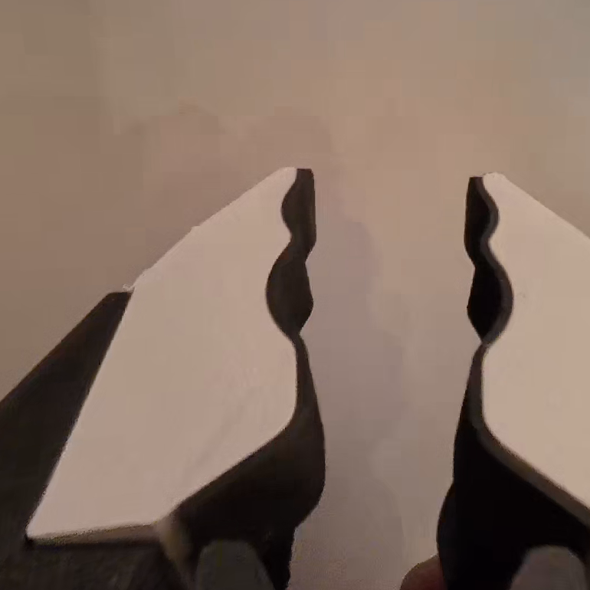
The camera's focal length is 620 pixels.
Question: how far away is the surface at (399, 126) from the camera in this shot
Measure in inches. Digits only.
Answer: 9

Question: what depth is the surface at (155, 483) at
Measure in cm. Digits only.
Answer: 7

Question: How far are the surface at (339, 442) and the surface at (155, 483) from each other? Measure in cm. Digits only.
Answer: 12

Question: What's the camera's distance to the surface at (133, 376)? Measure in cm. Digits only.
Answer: 8

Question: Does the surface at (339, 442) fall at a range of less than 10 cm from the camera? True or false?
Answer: false

